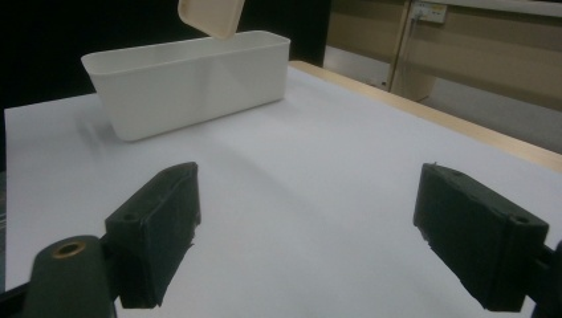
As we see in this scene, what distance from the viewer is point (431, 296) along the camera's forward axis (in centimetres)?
20.9

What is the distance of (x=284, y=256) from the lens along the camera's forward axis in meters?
0.236

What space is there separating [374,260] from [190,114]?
0.293 m

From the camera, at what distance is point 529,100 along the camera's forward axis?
142.5 centimetres

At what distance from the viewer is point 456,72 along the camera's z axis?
1.590m

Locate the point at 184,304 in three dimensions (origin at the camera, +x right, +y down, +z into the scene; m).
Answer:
(-0.068, 0.103, 0.203)

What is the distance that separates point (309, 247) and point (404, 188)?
5.15 inches

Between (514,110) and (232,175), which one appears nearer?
(232,175)

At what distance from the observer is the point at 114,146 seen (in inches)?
14.24

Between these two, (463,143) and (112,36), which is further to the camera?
(112,36)

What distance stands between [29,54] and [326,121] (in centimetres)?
79.5

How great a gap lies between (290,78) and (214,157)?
28.1 centimetres

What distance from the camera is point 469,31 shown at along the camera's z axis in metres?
1.462

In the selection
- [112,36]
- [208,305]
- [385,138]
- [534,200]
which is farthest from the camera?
[112,36]

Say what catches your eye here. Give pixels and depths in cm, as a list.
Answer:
- bin (192,80): 37.0 cm

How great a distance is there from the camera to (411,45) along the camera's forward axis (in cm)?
166.5

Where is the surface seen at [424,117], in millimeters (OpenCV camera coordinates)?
(245, -70, 487)

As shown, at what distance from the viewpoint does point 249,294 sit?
20.9 centimetres
